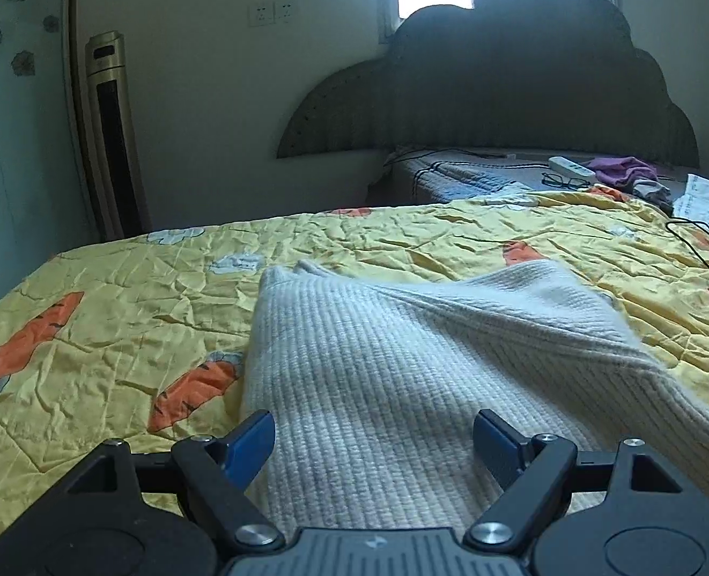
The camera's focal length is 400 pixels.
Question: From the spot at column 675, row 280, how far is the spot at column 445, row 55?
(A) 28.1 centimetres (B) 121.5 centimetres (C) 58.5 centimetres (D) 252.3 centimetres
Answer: (B) 121.5 centimetres

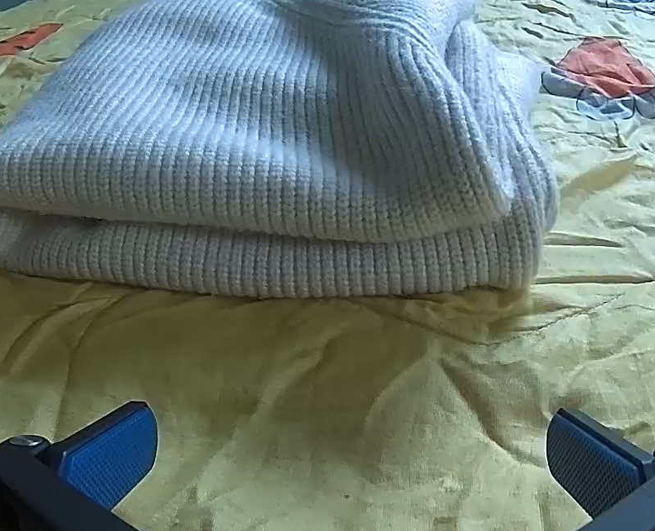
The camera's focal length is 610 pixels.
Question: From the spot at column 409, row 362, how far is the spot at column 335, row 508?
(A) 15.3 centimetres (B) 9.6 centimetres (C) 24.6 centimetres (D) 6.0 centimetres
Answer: (D) 6.0 centimetres

